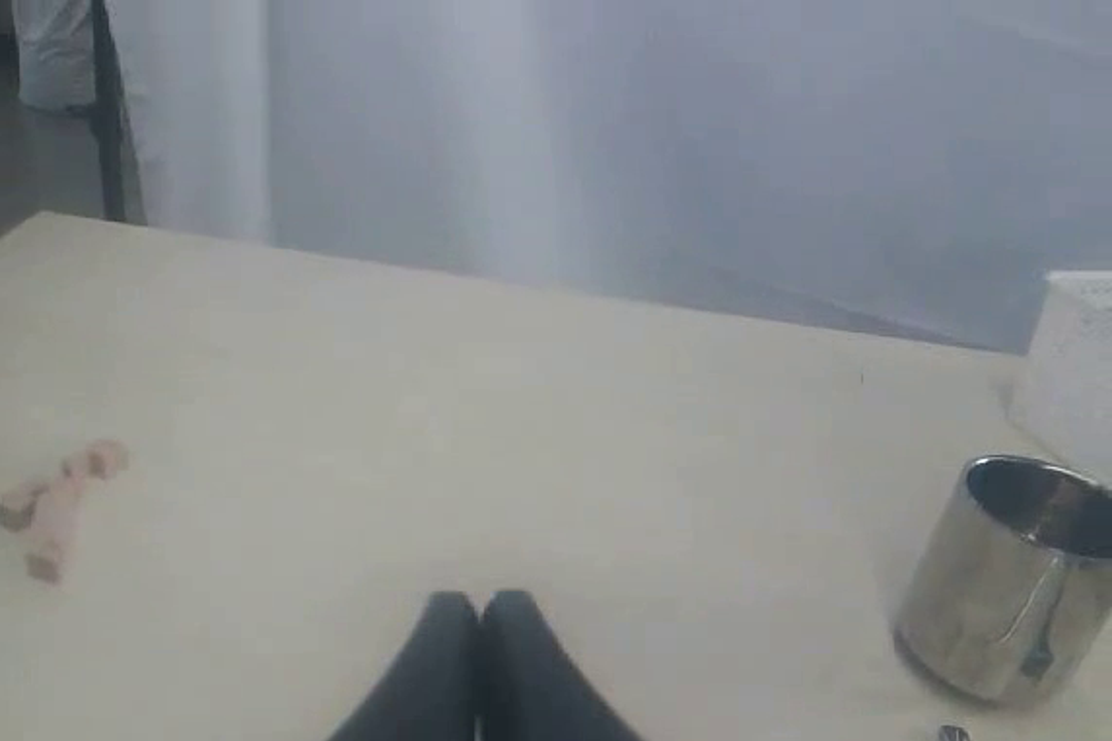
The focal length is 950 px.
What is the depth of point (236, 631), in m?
0.356
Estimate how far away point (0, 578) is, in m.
0.364
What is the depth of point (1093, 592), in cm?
33.3
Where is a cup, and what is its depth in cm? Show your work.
Position in the image: (1006, 603)
Edge pixels: (969, 692), (1066, 469)
Span in pixels = sqrt((1066 - 969)^2 + (692 - 469)^2) = 243 px
Physical span: about 9.4 cm
Depth = focal length * physical span / span in pixels = 950 * 9.4 / 243 = 36.7 cm
